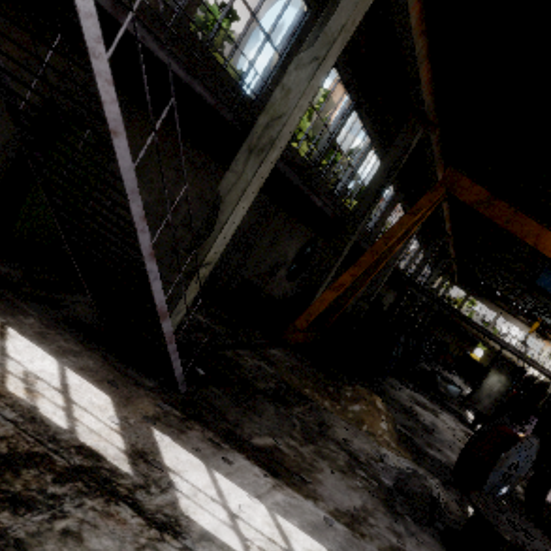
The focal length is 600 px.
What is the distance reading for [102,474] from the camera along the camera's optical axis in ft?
19.8

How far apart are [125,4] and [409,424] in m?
13.2

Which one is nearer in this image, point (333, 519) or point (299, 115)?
point (333, 519)

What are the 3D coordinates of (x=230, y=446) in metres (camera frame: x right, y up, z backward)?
(-0.61, -2.40, -8.37)

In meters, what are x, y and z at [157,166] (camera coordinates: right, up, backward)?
(-2.38, 2.19, -14.39)

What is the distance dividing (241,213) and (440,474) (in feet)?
24.6

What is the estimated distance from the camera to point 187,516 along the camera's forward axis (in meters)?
6.04

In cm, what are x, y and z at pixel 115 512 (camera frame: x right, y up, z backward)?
(-142, -216, -552)

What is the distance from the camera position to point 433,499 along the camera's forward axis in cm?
1038

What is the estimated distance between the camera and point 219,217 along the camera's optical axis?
11.3 metres

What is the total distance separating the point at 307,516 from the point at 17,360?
12.7ft

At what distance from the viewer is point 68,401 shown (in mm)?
7211

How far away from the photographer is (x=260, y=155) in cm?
1116

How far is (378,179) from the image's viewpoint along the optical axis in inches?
733

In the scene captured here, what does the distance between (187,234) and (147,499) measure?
11501 millimetres

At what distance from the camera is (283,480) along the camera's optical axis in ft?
26.8

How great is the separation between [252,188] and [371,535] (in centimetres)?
635

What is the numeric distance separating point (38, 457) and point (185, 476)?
1.64 metres

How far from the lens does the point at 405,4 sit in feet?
41.6
